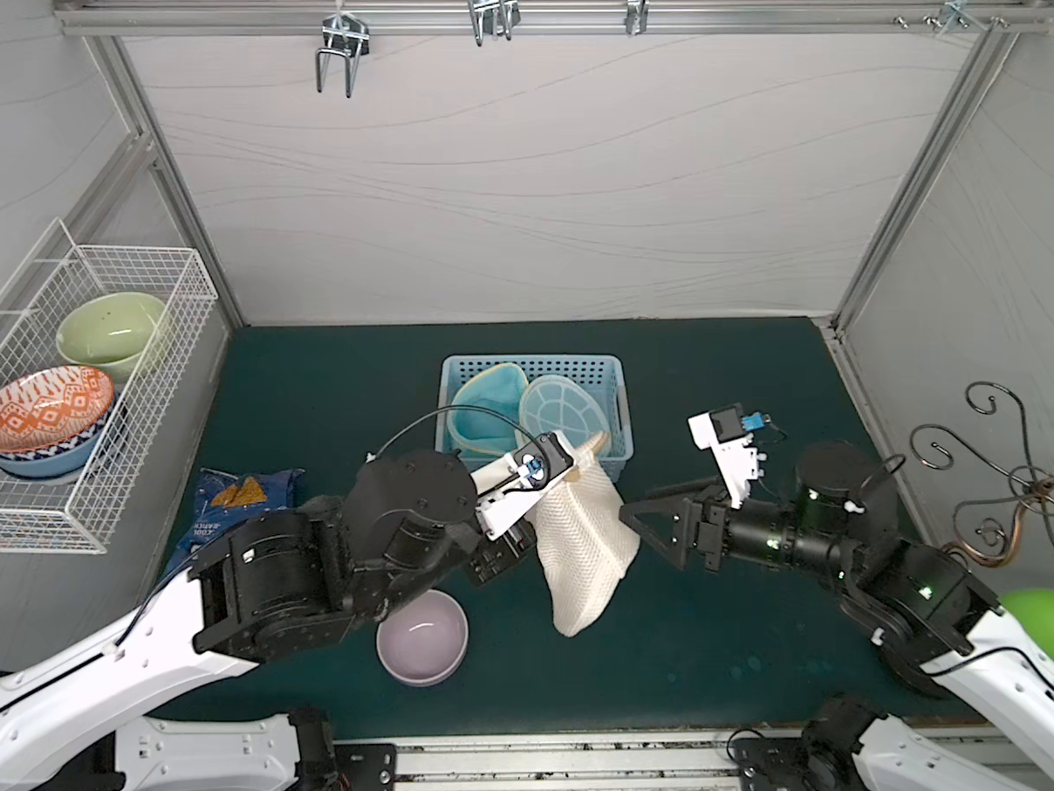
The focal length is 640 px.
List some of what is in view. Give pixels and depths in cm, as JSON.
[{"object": "blue bowl under orange", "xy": [74, 455], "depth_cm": 58.6}, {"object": "orange patterned bowl", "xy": [76, 397], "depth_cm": 65.9}, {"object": "green ceramic bowl", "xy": [113, 332], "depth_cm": 75.2}]
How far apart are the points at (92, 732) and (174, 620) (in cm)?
9.4
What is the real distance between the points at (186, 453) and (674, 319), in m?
0.899
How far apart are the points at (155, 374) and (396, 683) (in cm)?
45.4
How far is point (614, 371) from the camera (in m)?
1.064
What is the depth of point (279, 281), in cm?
118.4
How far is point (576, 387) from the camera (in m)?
1.092
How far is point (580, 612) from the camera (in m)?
0.624
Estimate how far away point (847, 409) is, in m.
1.119
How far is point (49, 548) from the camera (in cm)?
60.6
